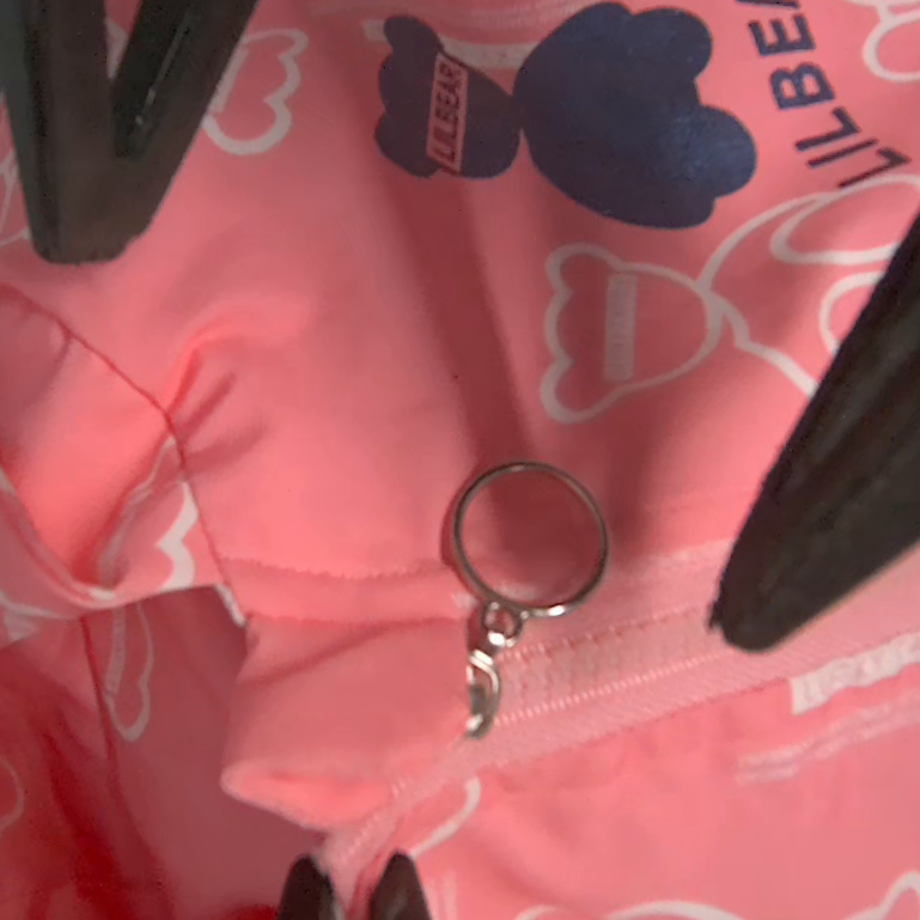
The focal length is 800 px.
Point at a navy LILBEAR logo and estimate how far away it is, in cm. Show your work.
Position in the image: (611, 116)
Endpoints: (382, 95), (741, 123)
Span in the image = √((741 − 382)² + (123 − 95)²) = 360 px
Physical span ≈ 6.9 cm
Distance = focal length × physical span ÷ span in the image = 800 × 6.9 ÷ 360 = 15.3 cm
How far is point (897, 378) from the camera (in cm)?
6.6
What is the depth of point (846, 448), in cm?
7.0
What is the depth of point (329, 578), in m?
0.123
